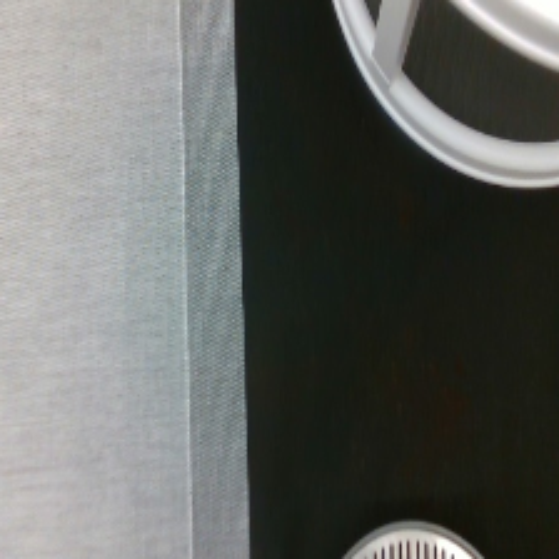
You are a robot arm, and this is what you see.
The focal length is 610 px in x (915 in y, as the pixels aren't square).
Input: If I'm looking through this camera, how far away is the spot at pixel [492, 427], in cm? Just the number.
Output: 44.2
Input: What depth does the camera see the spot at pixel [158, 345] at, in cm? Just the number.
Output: 45.6
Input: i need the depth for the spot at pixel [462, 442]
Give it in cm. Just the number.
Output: 44.2
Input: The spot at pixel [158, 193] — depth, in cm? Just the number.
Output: 46.5
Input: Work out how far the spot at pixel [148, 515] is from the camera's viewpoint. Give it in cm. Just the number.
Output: 44.8
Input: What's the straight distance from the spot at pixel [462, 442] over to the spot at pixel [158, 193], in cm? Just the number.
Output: 25.6
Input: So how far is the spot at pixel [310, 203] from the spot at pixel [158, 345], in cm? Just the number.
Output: 13.4
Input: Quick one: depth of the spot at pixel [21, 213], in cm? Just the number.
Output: 46.8
